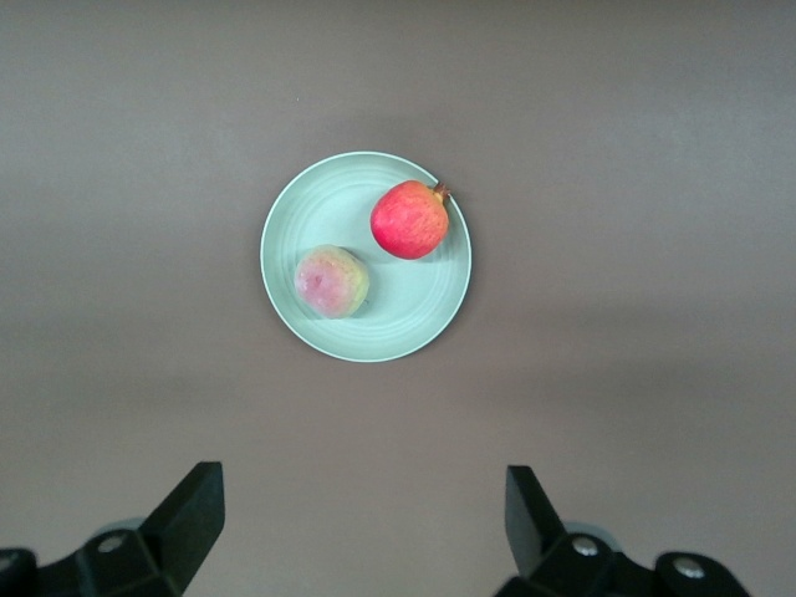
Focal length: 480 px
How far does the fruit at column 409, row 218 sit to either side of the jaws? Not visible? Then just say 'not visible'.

0.9 in right

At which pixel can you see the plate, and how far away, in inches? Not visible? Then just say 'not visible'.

column 409, row 305, 21.3 in

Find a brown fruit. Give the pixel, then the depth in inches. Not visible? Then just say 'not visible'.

not visible

